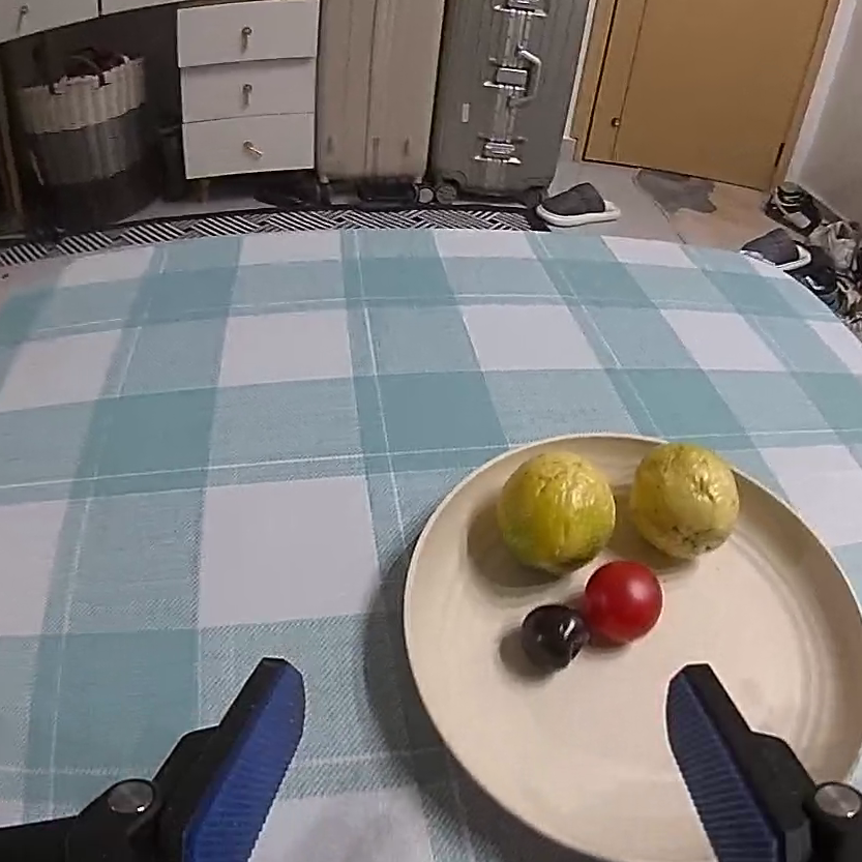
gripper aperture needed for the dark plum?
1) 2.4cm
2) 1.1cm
1
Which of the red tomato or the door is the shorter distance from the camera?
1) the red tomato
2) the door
1
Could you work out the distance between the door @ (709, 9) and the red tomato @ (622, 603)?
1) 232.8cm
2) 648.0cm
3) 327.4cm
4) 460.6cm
1
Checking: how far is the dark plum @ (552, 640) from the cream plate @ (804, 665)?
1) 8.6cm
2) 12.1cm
2
